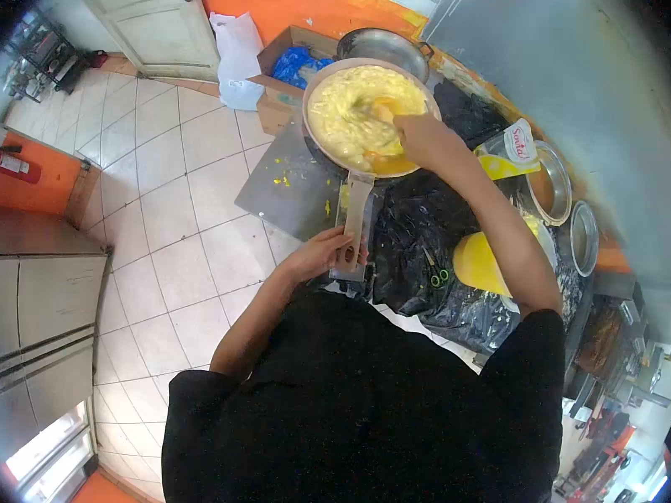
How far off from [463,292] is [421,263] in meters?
0.178

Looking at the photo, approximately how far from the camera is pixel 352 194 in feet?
1.556

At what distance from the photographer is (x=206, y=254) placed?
140.0 centimetres

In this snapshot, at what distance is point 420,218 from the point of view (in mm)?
712

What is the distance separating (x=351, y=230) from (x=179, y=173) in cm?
137.9

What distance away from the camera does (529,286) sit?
246mm

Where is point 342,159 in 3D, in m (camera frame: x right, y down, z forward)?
(0.013, -0.179, 0.480)

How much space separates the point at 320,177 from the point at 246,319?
43.5 cm

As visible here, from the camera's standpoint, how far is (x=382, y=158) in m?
0.504

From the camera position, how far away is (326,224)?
698 mm

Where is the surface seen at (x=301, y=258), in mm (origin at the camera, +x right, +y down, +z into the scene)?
(-55, 12, 422)

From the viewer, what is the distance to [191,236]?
4.541ft

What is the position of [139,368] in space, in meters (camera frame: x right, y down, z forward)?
(-1.269, 0.740, 1.170)

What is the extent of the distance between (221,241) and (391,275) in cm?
111.7

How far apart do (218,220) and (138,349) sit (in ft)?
3.304

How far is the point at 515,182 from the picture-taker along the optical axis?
70.0 centimetres

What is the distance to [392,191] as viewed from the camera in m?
0.704

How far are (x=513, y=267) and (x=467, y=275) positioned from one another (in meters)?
0.497
